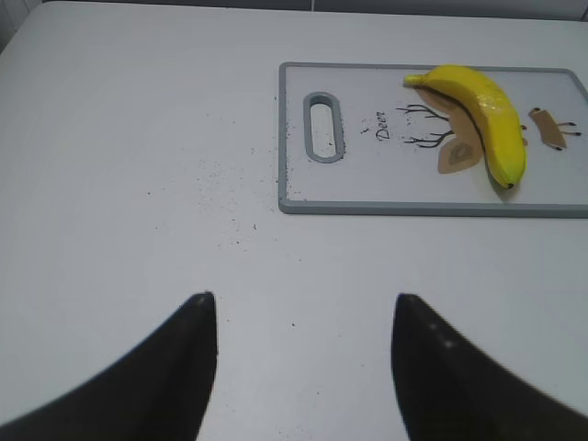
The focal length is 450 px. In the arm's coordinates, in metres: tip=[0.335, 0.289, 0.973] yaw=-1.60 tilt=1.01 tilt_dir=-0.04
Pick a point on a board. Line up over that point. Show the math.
Board: pixel (387, 187)
Where the gripper would land: below the picture
Error right in the picture ≈ 0.088 m
Error up in the picture ≈ 0.229 m
Picture right, in the arm's axes = (cos(yaw), sin(yaw)) = (cos(-1.60), sin(-1.60)) = (-0.029, -1.000)
Picture up, in the arm's axes = (-sin(yaw), cos(yaw)) = (1.000, -0.029)
Move = error right × picture right + error up × picture up = 0.088 × (-0.029, -1.000) + 0.229 × (1.000, -0.029) = (0.226, -0.095) m
Target = tip + move = (0.335, 0.289) + (0.226, -0.095) = (0.561, 0.194) m
Distance to move = √(0.226² + (-0.095)²) = 0.245 m
Lined up before moving (within 0.02 m)? 0.245 ≥ 0.02, so no
